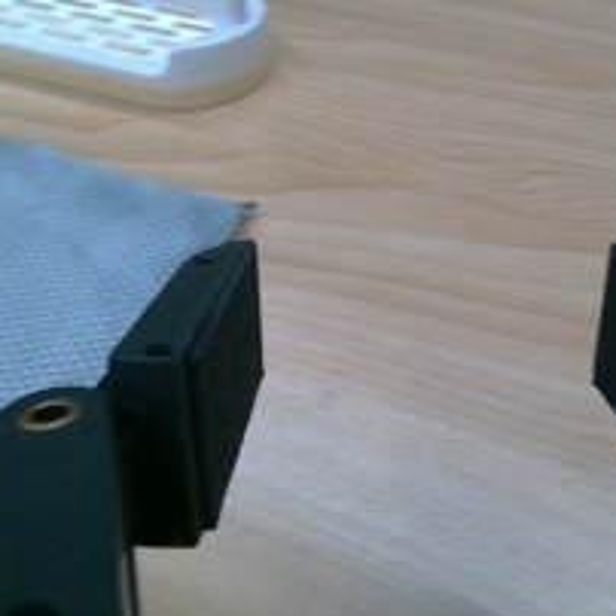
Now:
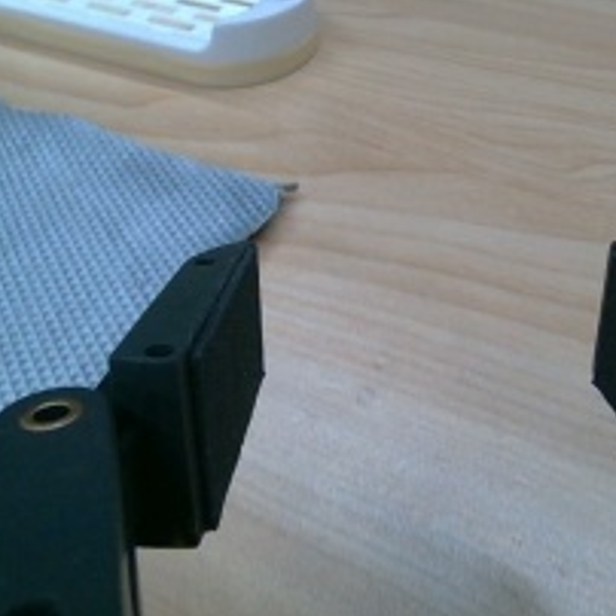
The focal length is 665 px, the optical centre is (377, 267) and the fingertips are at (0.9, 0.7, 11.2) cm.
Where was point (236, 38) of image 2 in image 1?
[192, 62]
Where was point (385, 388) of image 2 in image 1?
[346, 392]
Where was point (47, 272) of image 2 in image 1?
[15, 295]
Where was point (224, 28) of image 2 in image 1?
[180, 53]
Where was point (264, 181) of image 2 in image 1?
[224, 200]
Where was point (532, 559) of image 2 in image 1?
[485, 542]
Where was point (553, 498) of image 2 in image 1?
[504, 486]
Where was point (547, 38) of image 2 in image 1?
[489, 56]
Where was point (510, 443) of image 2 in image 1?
[464, 438]
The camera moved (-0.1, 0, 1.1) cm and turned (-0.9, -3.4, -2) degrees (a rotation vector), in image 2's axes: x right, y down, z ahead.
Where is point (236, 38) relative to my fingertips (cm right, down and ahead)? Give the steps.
In image 1: (192, 62)
Lens distortion: small
With the camera's turn undone = (192, 62) rotated by (0.9, 3.4, 2) degrees = (240, 48)
Shift in y = 48 − 38 = 10 px
Pixels from centre = 48 − 267 = -219 px
Depth = (focal length × move down − pixels from centre × move ahead) ÷ shift = (665 × 0 − (-219) × 1.1) ÷ 10 = (0 − (-240.9)) ÷ 10 = 240.9 ÷ 10 = 24.1 cm
Right of the camera = (x − centre x) × depth ÷ focal length = (236 − 377) × 24.1 ÷ 665 = -5.1 cm
Down from the camera = (y − centre y) × depth ÷ focal length = (38 − 267) × 24.1 ÷ 665 = -8.3 cm
Offset = (right, down, depth) − fingertips = (-5.1, -8.3, 24.1) − (0.9, 0.7, 11.2) = (-6.0, -9.0, 12.9) cm
Between the fingers? no
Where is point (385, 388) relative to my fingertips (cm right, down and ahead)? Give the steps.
In image 1: (346, 392)
Lens distortion: small
With the camera's turn undone = (346, 392) rotated by (0.9, 3.4, 2) degrees = (381, 381)
Shift in y = 381 − 388 = -7 px, too small to triangulate
Depth ≈ 15.6 cm
Right of the camera = (x − centre x) × depth ÷ focal length = (385 − 377) × 15.6 ÷ 665 = 0.2 cm
Down from the camera = (y − centre y) × depth ÷ focal length = (388 − 267) × 15.6 ÷ 665 = 2.8 cm
Offset = (right, down, depth) − fingertips = (0.2, 2.8, 15.6) − (0.9, 0.7, 11.2) = (-0.7, 2.1, 4.4) cm
Between the fingers? no
